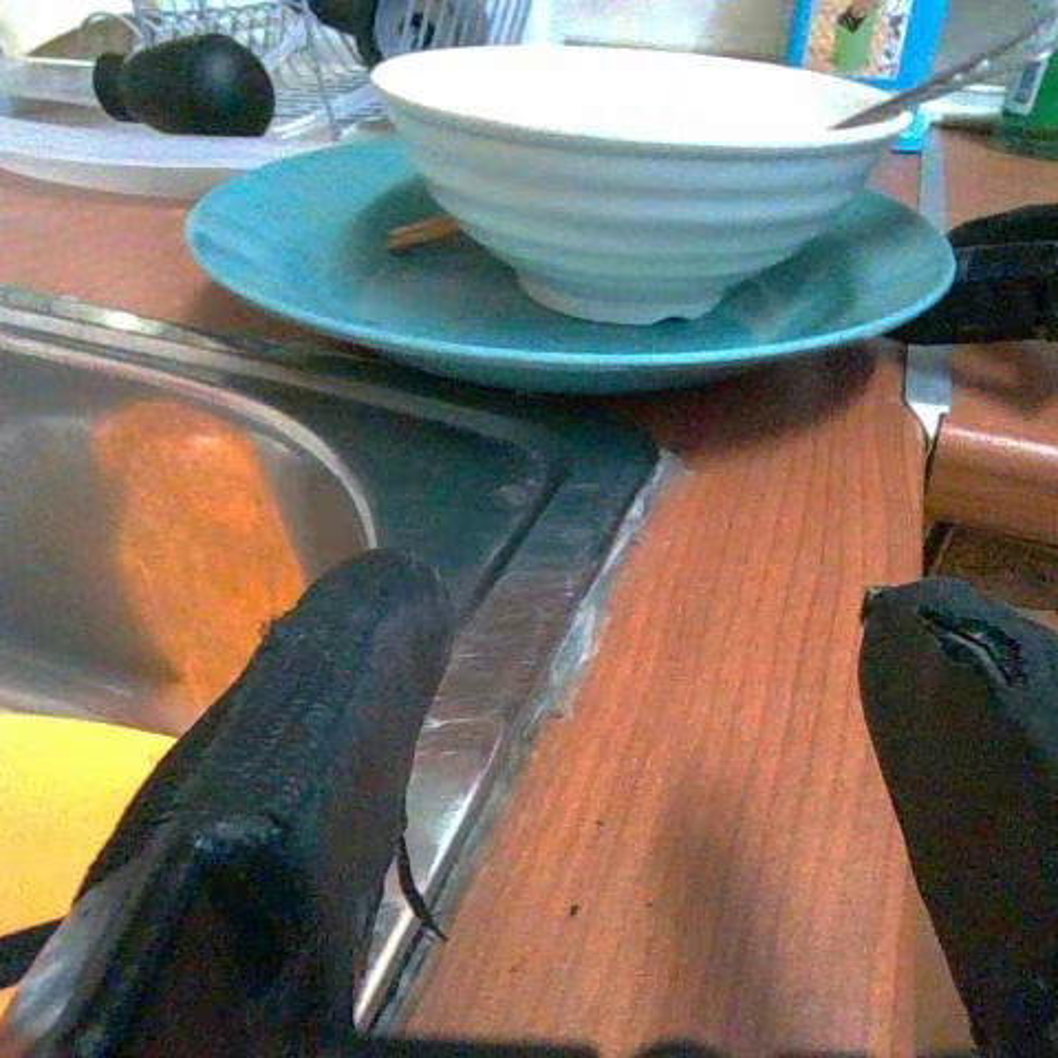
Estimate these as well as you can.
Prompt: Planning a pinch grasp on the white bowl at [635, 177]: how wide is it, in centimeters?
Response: ~12.1 cm.

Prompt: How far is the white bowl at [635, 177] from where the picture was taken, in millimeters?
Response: ~217 mm.

